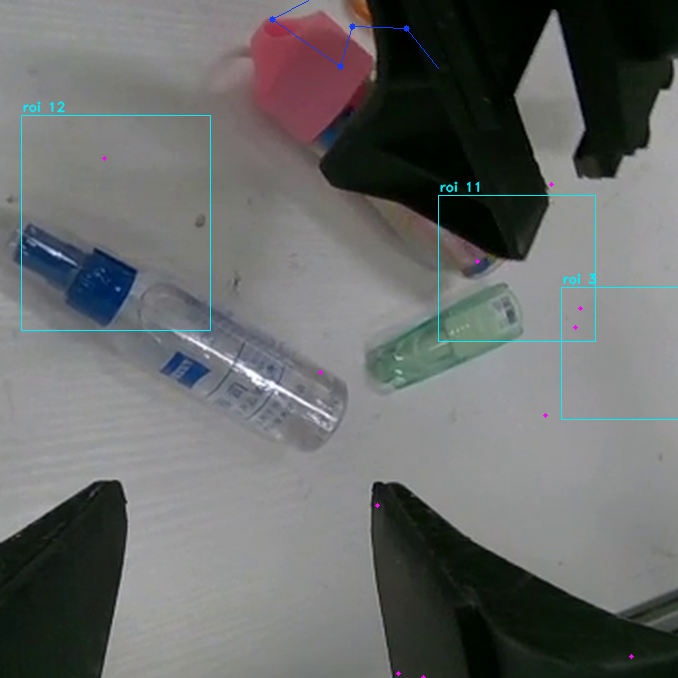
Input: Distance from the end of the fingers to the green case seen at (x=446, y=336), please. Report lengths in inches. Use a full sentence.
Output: Measured at the fingertips, my distance to the green case seen at (x=446, y=336) is 8.0 inches.
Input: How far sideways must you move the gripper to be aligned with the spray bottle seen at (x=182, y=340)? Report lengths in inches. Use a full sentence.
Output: The TCP must translate sideways to align with the spray bottle seen at (x=182, y=340), by 1.0 inches left.
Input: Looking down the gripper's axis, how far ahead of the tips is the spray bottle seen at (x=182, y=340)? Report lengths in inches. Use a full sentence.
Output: Along the gripper's pointing direction, the spray bottle seen at (x=182, y=340) lies ahead of the fingertips by 3.8 inches.
